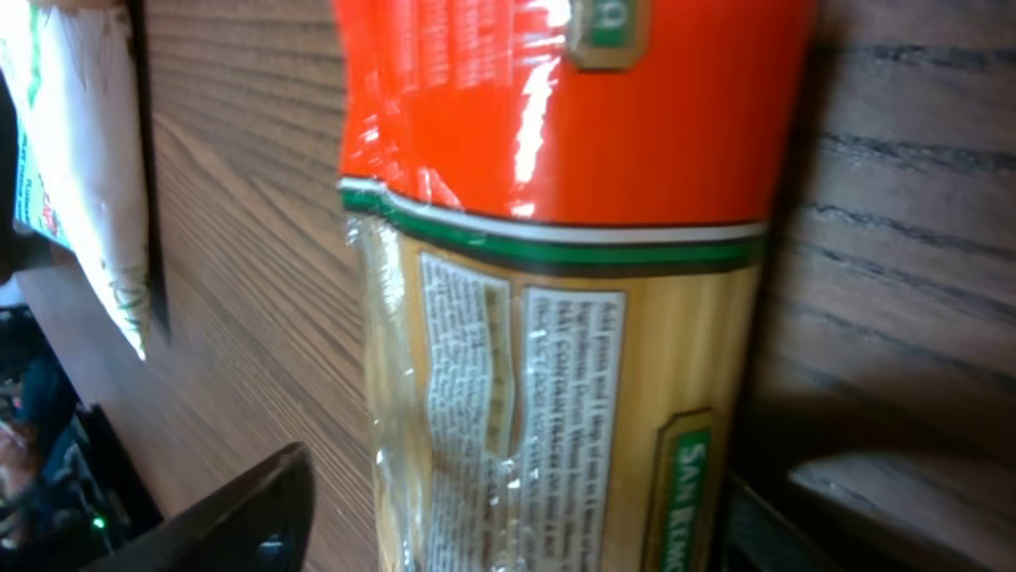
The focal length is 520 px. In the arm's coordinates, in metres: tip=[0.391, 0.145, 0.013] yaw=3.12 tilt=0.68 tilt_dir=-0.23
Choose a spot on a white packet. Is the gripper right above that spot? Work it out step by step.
White packet: at (65, 37)
Spot straight below the gripper: (502, 473)
Offset right in the image: about -0.233 m
Offset up in the image: about 0.094 m
Image right, in the arm's axes = (cos(yaw), sin(yaw)) = (cos(3.12), sin(3.12)) = (-1.000, 0.022)
Image up, in the arm's axes = (-sin(yaw), cos(yaw)) = (-0.022, -1.000)
Move = offset right * image right + offset up * image up = -0.233 * (-1.000, 0.022) + 0.094 * (-0.022, -1.000) = (0.231, -0.099) m
New position = tip + move = (0.391, 0.145) + (0.231, -0.099) = (0.622, 0.046) m
Length of the move = sqrt(0.231^2 + (-0.099)^2) = 0.251 m
Lined up (within 0.02 m)? 0.251 >= 0.02, so no
